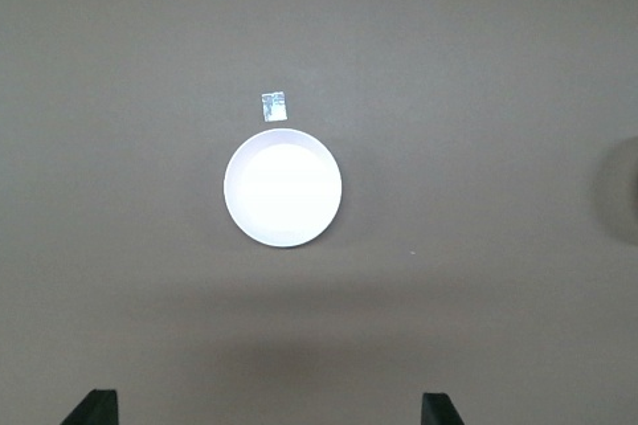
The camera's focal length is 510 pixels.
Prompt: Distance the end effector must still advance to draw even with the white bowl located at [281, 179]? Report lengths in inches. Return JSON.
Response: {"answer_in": 16.0}

